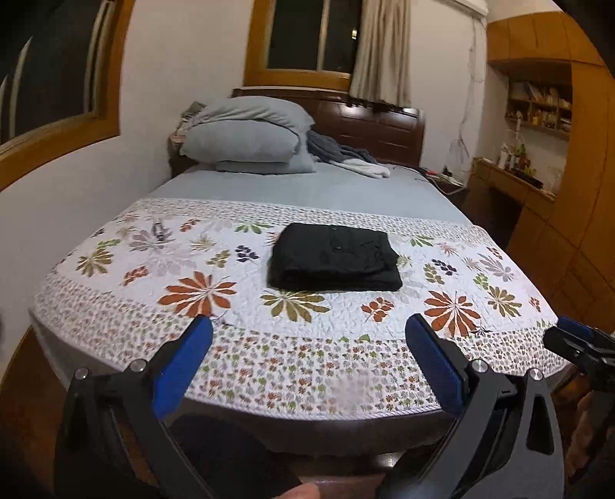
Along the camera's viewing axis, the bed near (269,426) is 32 centimeters out.
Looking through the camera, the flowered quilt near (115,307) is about 38 centimeters away.
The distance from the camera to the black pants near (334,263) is 56 centimeters.
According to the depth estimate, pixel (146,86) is 114 centimeters from the camera.
